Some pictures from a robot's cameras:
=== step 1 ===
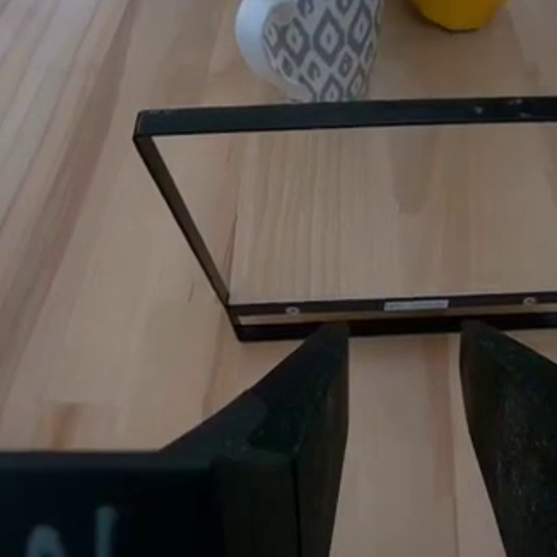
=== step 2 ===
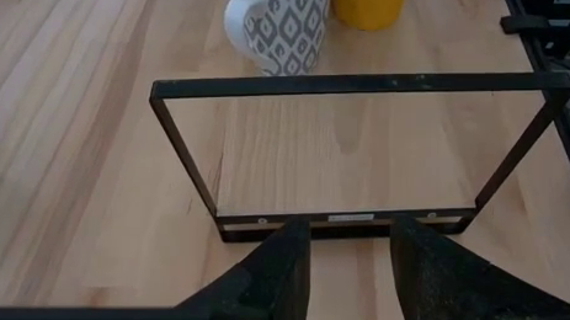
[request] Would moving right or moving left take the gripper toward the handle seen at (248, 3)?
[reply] left
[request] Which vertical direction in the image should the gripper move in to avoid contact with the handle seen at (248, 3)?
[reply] down
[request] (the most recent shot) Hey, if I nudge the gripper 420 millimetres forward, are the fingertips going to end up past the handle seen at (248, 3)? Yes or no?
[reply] Yes.
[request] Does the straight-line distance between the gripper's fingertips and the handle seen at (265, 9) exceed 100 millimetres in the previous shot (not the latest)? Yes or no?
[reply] Yes.
